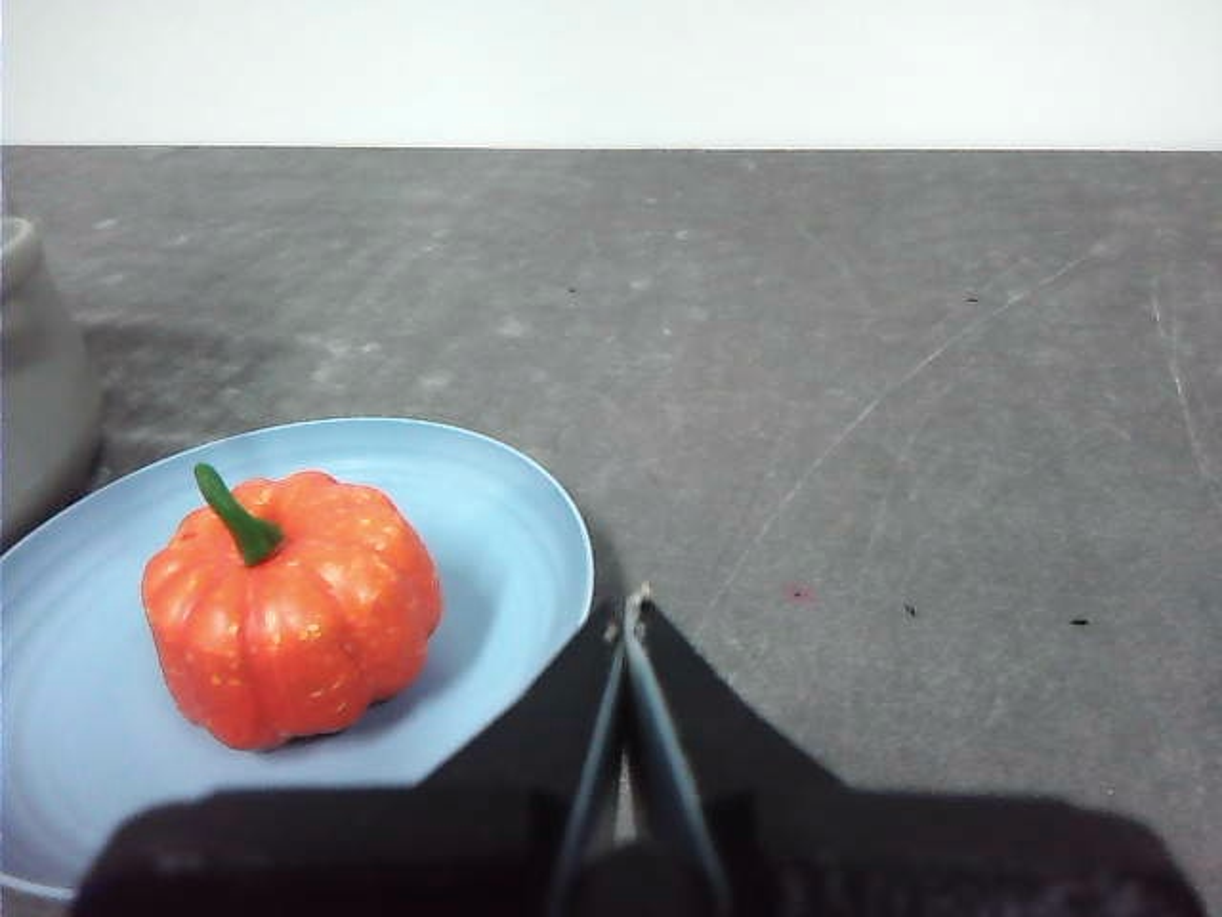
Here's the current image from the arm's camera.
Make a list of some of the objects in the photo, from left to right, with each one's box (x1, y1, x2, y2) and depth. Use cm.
1. light blue plate: [0, 418, 594, 898], 25.6 cm
2. gray pot: [0, 216, 101, 546], 30.4 cm
3. orange toy pumpkin: [141, 464, 443, 749], 22.3 cm

